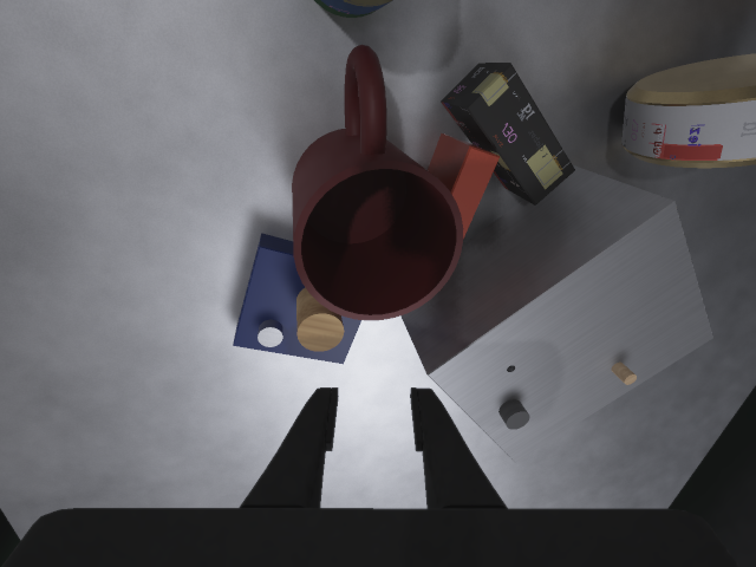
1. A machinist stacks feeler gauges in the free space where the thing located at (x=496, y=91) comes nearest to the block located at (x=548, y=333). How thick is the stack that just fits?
1.5 cm
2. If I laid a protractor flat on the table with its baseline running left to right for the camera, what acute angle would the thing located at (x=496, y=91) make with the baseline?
47°
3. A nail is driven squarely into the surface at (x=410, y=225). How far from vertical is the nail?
90°
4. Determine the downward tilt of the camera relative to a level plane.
59°
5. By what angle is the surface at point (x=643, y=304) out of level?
0°
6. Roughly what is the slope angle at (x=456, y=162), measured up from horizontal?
89°
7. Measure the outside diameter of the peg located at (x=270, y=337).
1.4 cm
